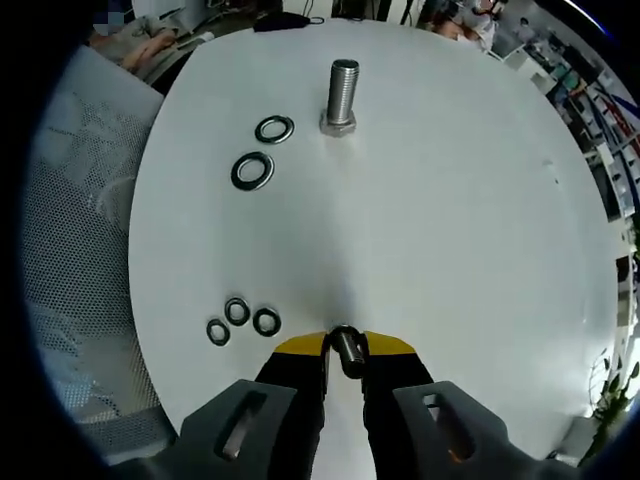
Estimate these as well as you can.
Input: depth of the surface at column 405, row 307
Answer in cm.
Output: 13.9 cm.
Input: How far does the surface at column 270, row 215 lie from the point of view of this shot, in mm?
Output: 148 mm.
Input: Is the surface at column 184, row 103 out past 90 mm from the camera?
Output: Yes.
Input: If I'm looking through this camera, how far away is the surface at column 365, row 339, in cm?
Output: 9.6 cm.
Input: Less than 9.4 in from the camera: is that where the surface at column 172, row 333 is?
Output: Yes.
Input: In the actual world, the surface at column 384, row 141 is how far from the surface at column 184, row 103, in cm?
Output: 25.3 cm.
